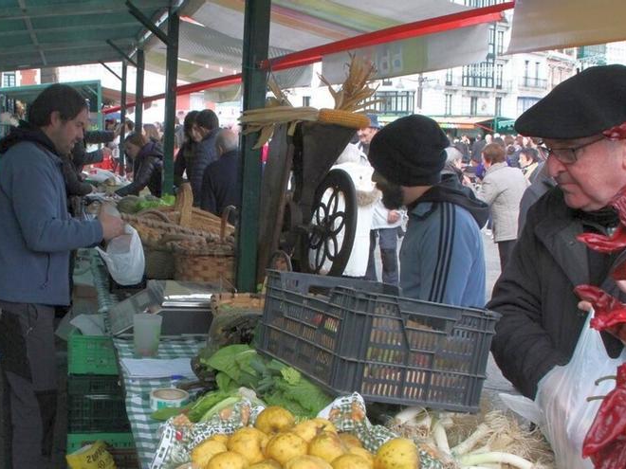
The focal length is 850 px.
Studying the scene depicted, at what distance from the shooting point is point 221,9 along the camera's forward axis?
820cm

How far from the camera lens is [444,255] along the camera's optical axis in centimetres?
325

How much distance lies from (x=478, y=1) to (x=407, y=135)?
526 centimetres

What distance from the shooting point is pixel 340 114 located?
13.6 ft

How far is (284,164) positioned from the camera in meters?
4.44

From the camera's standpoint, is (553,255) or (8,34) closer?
(553,255)

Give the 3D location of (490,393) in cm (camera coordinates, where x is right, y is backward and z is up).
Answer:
(57, -274, -51)

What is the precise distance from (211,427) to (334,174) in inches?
84.0

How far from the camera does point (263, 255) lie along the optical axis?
480 cm

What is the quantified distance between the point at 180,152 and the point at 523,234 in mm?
7845

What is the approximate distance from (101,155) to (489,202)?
5.74 meters

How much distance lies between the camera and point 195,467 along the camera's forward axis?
6.56 feet

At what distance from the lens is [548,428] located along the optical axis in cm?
205

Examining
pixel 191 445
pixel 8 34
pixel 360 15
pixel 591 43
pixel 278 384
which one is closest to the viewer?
pixel 191 445

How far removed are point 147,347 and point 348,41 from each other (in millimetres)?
2156

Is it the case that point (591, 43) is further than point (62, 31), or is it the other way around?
point (62, 31)

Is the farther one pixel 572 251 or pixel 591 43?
pixel 591 43

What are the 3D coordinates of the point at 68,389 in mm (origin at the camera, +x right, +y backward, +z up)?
(-1300, -4474, -828)

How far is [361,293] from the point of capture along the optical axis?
2368 mm

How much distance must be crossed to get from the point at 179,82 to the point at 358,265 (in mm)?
11916

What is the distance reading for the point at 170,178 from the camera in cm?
1038

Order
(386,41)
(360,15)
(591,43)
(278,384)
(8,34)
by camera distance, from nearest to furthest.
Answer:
1. (278,384)
2. (591,43)
3. (386,41)
4. (360,15)
5. (8,34)

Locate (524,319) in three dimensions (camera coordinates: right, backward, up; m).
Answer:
(0.63, -2.52, -0.25)
